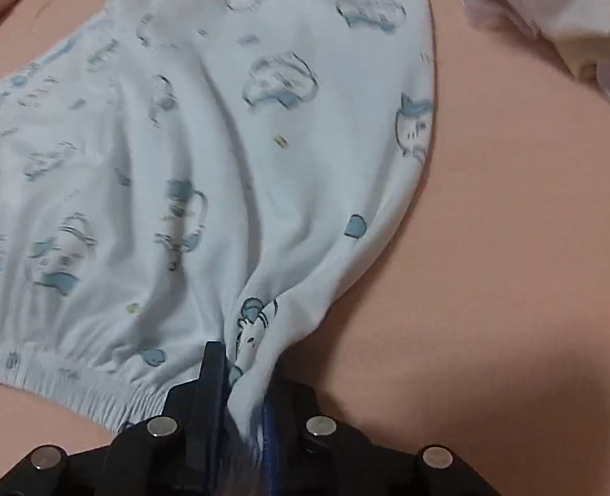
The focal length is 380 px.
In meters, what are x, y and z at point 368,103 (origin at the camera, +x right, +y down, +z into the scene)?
(0.024, -0.051, 0.128)

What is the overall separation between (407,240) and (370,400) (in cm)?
4.9

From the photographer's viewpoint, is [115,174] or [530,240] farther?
[115,174]

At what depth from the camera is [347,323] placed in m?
0.112

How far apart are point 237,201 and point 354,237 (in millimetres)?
39

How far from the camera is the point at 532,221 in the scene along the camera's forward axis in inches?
4.16

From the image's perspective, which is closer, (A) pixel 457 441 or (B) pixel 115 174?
(A) pixel 457 441

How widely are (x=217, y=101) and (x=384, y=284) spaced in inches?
3.66

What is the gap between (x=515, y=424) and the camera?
0.091 meters

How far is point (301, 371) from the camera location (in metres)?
0.111

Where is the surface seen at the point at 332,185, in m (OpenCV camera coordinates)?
(0.009, -0.020, 0.119)

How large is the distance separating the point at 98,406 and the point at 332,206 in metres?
0.102

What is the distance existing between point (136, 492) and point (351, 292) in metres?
0.082

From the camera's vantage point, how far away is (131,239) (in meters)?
0.125

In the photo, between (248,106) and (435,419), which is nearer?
(435,419)

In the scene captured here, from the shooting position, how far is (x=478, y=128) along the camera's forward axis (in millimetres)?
122

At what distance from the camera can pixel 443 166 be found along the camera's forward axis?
0.121m

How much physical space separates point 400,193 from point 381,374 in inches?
2.13

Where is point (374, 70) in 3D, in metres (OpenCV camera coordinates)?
(0.029, -0.067, 0.134)

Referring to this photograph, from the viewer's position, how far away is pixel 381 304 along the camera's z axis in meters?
0.111

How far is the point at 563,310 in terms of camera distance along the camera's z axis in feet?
0.313
